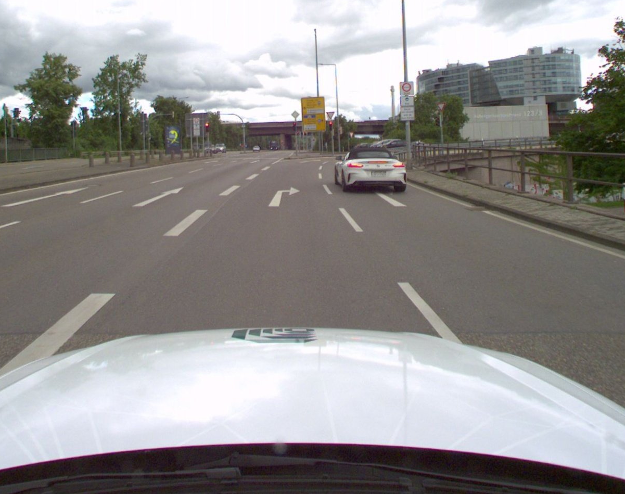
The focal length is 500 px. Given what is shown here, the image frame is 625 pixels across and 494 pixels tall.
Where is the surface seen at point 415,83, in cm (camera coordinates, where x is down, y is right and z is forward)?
(-689, 437, 2130)

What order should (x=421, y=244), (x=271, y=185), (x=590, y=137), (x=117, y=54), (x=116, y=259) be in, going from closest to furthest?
1. (x=116, y=259)
2. (x=421, y=244)
3. (x=271, y=185)
4. (x=590, y=137)
5. (x=117, y=54)

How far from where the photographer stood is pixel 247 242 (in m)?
7.69

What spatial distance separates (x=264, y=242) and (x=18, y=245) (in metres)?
3.70

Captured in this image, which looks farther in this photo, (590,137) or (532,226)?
(590,137)

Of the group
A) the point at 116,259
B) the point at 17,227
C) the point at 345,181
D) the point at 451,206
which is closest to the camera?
the point at 116,259

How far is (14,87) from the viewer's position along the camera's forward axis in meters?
43.4

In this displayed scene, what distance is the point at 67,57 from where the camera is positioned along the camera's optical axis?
45283 millimetres

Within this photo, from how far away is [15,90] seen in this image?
4336cm

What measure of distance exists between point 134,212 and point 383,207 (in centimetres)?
555

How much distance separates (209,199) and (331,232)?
5.38 meters

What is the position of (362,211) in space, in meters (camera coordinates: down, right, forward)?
(-0.79, 1.02, 11.20)

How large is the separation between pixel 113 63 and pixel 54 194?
2198 inches

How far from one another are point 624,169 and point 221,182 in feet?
68.2

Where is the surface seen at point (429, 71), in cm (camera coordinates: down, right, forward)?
(-751, 502, 2148)

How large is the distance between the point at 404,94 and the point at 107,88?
55543 mm

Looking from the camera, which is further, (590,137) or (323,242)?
(590,137)

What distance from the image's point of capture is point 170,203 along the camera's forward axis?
40.1 ft

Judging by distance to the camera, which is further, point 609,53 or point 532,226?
point 609,53

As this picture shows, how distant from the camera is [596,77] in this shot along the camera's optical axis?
29.8 metres

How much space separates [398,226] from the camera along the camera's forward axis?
917 centimetres

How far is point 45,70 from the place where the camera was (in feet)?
146

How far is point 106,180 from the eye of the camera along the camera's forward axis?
19.4 meters
